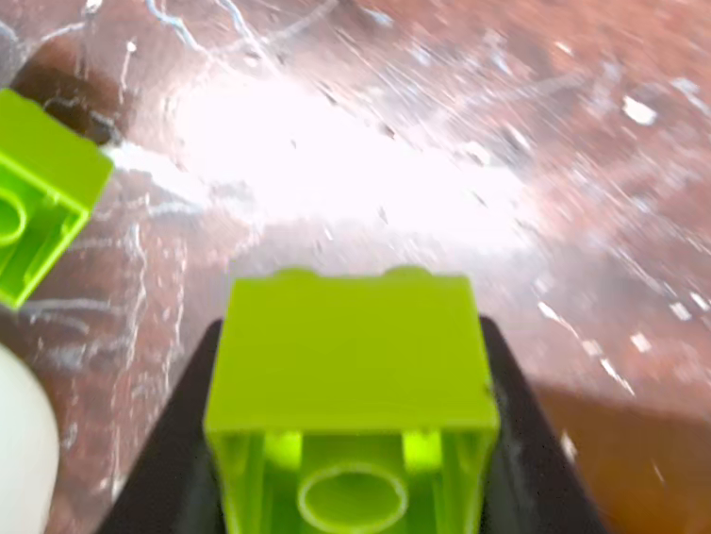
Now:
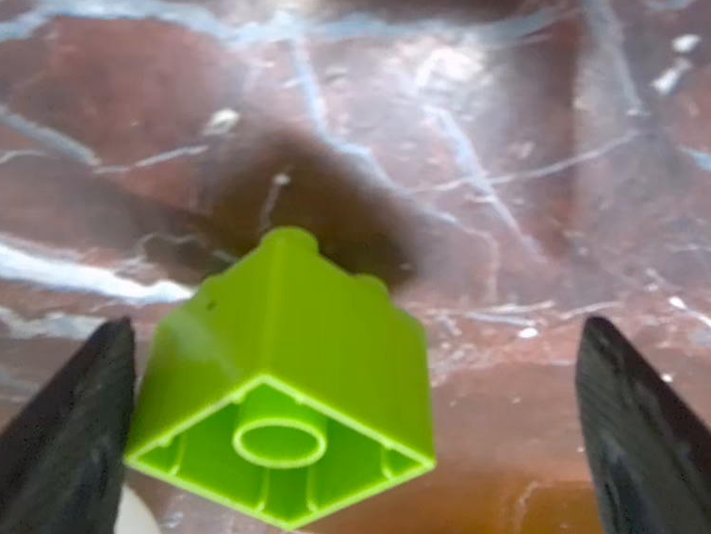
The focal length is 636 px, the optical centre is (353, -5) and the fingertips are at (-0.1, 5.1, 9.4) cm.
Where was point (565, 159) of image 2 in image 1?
[298, 21]
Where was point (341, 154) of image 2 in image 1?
[165, 24]
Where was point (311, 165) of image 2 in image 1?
[148, 35]
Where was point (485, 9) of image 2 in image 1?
out of view
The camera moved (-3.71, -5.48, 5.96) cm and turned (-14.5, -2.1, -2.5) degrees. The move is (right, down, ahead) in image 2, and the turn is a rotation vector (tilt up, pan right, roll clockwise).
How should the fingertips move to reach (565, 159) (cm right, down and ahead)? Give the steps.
Match in image 1: (298, 21)
Lens distortion: small
Corrected for the turn = (298, 21) rotated by (14.5, 2.1, 2.5) degrees = (323, -144)
Shift in y = -144 − 159 = -303 px
Pixels from centre = -144 − (-5) = -139 px
Depth = (focal length × move down − pixels from centre × move ahead) / shift = (636 × (-5.48) − (-139) × 5.96) / (-303) = (-3485.28 − (-828.44)) / (-303) = -2656.84 / (-303) = 8.8 cm
Right of the camera ≈ 2.9 cm
Down from the camera ≈ 2.1 cm
Offset = (right, down, depth) − fingertips = (2.9, 2.1, 8.8) − (-0.1, 5.1, 9.4) = (3.0, -3.0, -0.6) cm
If I closed now, would that point be between the fingertips? no
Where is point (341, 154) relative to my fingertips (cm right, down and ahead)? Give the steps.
Match in image 1: (165, 24)
Lens distortion: small
Corrected for the turn = (165, 24) rotated by (14.5, 2.1, 2.5) degrees = (189, -146)
Shift in y = -146 − 154 = -300 px
Pixels from centre = -146 − (-5) = -141 px
Depth = (focal length × move down − pixels from centre × move ahead) / shift = (636 × (-5.48) − (-141) × 5.96) / (-300) = (-3485.28 − (-840.36)) / (-300) = -2644.92 / (-300) = 8.8 cm
Right of the camera = (x − centre x) × depth / focal length = (341 − 353) × 8.8 / 636 = -0.2 cm
Down from the camera = (y − centre y) × depth / focal length = (154 − (-5)) × 8.8 / 636 = 2.2 cm
Offset = (right, down, depth) − fingertips = (-0.2, 2.2, 8.8) − (-0.1, 5.1, 9.4) = (-0.1, -2.9, -0.6) cm
If I closed now, would that point be between the fingertips? no
